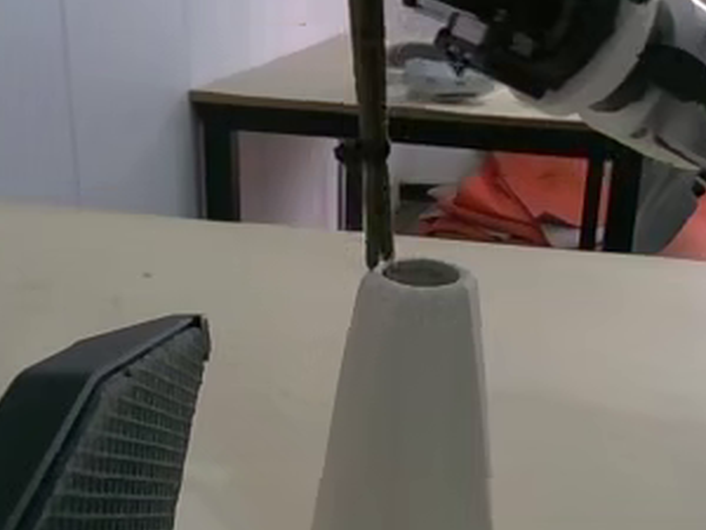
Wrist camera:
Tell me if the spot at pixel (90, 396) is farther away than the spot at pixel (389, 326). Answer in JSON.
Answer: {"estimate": false}
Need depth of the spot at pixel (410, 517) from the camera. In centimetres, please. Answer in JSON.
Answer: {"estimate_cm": 33.9}
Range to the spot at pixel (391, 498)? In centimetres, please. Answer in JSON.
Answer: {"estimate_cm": 33.7}
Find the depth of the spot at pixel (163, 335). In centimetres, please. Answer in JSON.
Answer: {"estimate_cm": 9.6}
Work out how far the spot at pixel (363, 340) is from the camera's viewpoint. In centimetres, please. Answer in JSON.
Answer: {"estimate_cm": 33.2}
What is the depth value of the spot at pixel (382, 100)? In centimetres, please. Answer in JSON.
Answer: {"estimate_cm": 30.9}
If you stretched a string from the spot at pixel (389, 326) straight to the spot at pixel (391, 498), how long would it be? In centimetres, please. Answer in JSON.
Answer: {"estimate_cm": 6.5}
